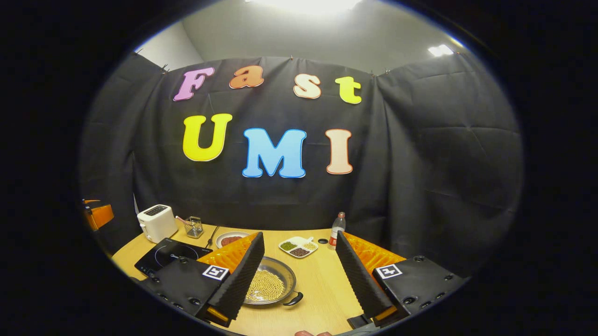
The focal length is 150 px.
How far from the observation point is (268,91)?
766 millimetres

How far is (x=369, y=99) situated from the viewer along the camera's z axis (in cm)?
89.3

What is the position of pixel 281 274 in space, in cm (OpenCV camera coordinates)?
(-6.9, 43.1, 42.7)

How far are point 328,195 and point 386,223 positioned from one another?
0.462m

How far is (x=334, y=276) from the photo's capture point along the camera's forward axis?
418 millimetres

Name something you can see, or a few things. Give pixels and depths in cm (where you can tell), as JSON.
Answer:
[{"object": "pale wooden table", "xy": [322, 280], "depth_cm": 40.2}, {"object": "pot", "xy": [271, 284]}]

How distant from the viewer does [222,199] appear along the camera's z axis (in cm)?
77.2

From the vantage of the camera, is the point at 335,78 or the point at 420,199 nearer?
the point at 420,199

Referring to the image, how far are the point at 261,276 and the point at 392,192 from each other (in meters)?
0.861

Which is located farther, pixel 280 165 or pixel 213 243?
pixel 280 165

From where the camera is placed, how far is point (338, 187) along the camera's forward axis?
89.8cm

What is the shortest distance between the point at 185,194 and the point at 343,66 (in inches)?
59.33

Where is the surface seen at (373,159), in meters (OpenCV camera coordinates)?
(0.487, -0.093, 0.902)

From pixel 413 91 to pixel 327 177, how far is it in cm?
89.4

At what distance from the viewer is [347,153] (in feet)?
2.893

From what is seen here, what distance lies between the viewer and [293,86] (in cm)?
79.1

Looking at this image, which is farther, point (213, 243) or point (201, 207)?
point (201, 207)

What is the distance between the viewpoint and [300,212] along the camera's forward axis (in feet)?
2.816
